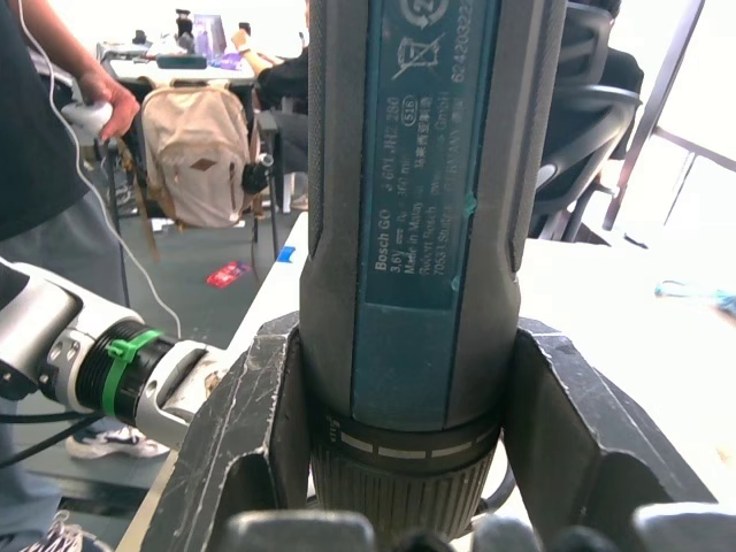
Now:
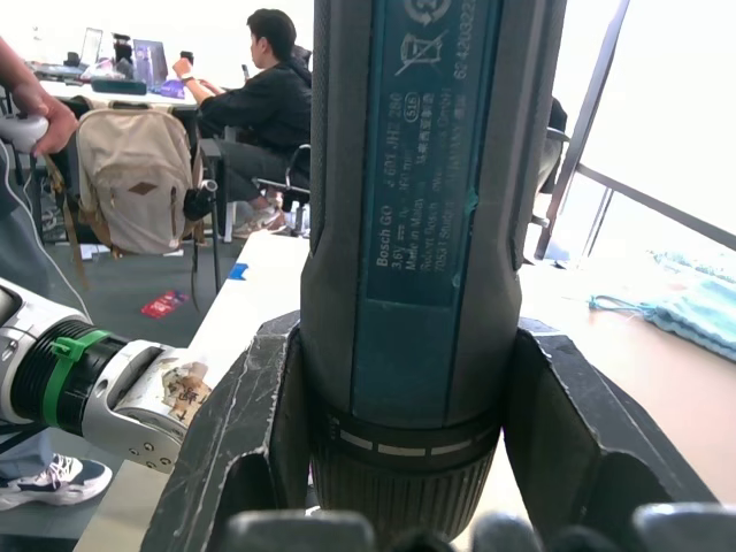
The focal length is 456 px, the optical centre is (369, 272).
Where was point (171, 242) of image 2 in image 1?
[231, 215]
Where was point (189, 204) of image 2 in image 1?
[247, 178]
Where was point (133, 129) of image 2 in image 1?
[193, 107]
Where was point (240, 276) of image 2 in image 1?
[288, 259]
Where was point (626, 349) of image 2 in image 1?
[694, 340]
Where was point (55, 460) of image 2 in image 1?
hidden
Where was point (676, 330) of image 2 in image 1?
out of view
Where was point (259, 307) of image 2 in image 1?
hidden
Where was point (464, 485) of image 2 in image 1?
on the gripper
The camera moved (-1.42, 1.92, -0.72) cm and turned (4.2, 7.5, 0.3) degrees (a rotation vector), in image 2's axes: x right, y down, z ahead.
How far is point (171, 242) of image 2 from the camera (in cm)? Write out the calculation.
In image 1: (231, 215)
Lens distortion: small
With the camera's turn undone = (231, 215) rotated by (-4.2, -7.5, -0.3) degrees = (164, 248)
Parallax in x = 164 − 171 = -7 px, too small to triangulate
Depth by eye ≈ 133.4 cm
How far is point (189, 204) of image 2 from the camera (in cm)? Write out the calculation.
In image 1: (247, 178)
Lens distortion: small
With the camera's turn undone = (247, 178) rotated by (-4.2, -7.5, -0.3) degrees = (182, 210)
Parallax in x = 182 − 189 = -7 px, too small to triangulate
Depth by eye ≈ 128.3 cm
